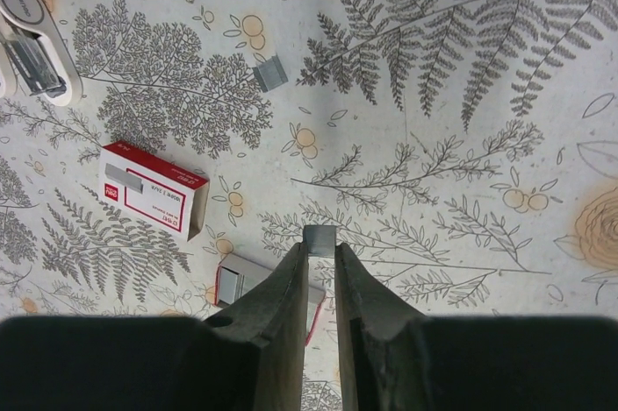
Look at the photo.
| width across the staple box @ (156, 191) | 4 centimeters. |
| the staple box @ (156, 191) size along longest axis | 7 centimeters. |
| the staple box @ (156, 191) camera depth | 22 centimeters. |
